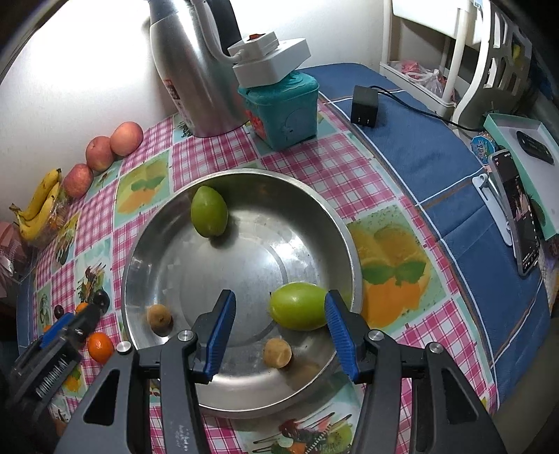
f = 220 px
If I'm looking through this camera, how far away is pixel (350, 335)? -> Roughly 0.075 m.
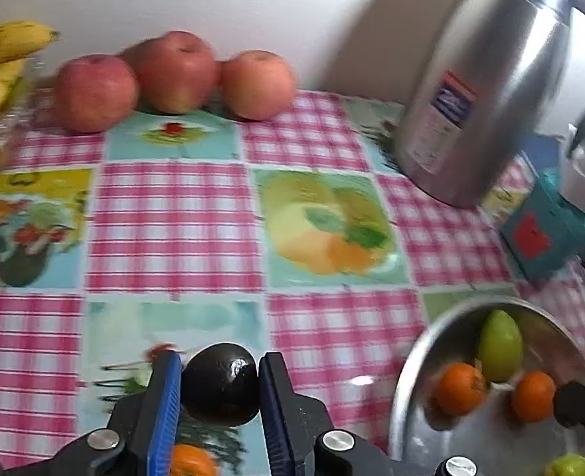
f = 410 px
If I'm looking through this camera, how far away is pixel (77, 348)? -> Roughly 0.222 m.
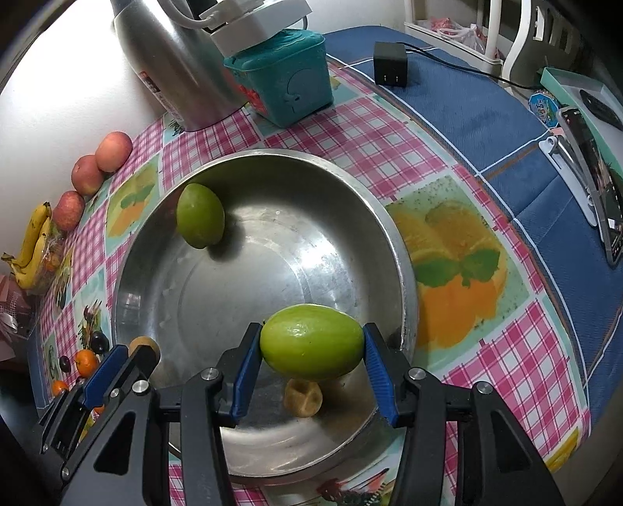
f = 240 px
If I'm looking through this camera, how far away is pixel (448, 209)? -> Roughly 0.151 m.
